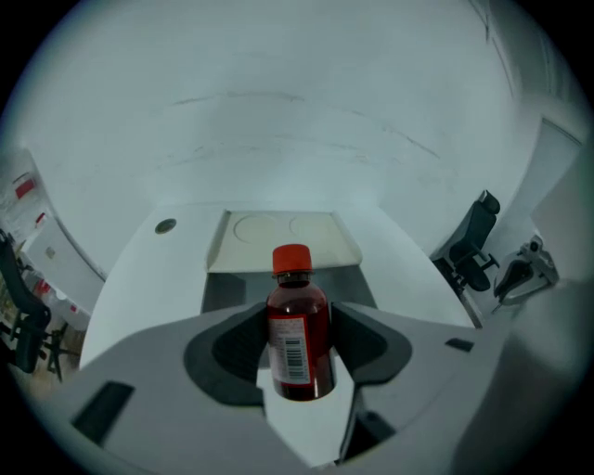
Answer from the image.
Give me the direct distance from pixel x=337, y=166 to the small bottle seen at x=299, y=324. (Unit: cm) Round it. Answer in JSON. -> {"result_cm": 42}
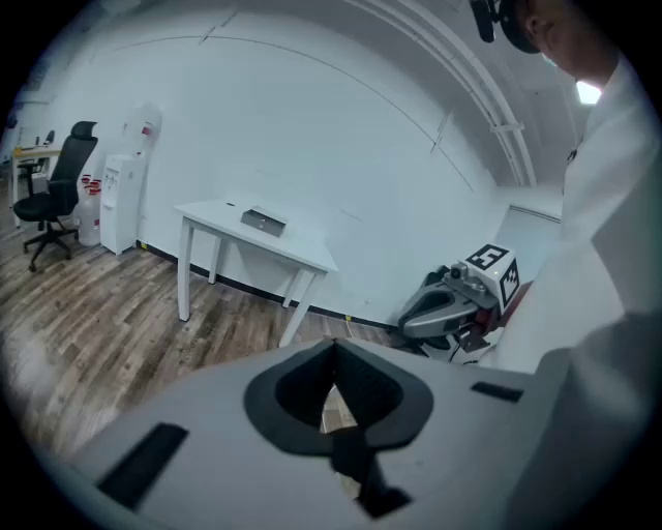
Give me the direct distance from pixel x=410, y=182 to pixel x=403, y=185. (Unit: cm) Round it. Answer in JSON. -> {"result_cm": 7}
